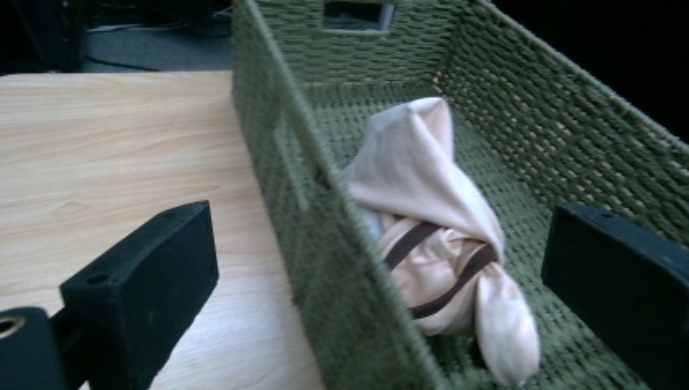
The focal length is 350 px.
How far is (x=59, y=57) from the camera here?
3.740 ft

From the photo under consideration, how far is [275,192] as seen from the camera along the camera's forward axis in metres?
0.255

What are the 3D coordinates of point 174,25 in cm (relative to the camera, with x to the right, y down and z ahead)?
(-81.3, -81.3, 167.1)

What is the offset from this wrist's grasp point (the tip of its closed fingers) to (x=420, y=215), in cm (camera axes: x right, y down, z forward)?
(3.4, 0.4, 9.2)

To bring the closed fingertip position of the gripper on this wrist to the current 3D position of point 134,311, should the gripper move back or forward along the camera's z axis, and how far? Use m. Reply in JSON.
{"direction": "back", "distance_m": 0.053}

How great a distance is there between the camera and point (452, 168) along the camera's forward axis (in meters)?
0.204

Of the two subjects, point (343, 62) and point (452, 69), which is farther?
point (452, 69)

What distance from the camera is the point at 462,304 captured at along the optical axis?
0.196m

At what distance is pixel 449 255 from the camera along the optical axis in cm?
20.0

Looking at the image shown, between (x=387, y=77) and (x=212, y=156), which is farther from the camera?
(x=387, y=77)

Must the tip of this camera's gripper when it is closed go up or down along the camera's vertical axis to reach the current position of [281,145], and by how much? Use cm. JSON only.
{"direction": "up", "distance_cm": 4.0}

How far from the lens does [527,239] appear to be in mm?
312

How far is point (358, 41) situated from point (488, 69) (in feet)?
0.470

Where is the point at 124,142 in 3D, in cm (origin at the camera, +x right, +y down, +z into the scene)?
(-19.2, -4.6, 30.4)

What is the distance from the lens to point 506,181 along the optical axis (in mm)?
360

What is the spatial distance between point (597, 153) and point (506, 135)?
0.094 meters

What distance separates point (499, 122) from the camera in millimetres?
373

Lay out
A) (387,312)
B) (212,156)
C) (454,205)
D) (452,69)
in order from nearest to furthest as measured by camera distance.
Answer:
(387,312) → (454,205) → (212,156) → (452,69)

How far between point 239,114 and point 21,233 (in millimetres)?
188

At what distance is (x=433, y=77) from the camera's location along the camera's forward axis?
1.494ft

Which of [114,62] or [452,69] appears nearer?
[452,69]

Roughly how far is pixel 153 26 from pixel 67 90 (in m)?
1.613

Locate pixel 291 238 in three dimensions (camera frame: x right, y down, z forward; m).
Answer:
(-0.035, 0.028, 0.230)

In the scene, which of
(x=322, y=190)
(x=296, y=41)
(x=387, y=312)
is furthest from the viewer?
(x=296, y=41)

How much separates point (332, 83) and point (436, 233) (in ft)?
0.870

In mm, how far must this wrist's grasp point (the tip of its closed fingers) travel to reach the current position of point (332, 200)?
49

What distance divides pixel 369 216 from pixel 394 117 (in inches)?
2.51
